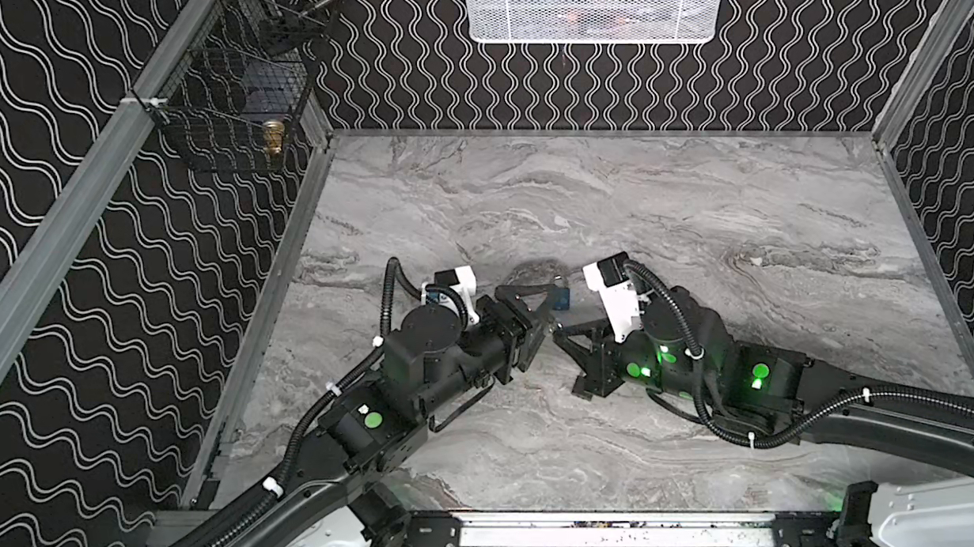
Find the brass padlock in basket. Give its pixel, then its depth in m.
(271, 129), 0.818 m
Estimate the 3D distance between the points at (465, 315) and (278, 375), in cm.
44.4
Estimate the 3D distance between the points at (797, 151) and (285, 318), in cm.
99.9
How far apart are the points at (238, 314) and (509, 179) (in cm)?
51.7
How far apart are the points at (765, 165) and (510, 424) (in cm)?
69.2
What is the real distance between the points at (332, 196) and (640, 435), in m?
0.715
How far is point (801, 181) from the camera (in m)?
1.152
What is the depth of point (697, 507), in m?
0.792
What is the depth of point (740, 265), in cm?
102.9
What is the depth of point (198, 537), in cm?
46.4
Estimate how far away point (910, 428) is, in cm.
47.6
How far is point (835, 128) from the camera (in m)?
1.251
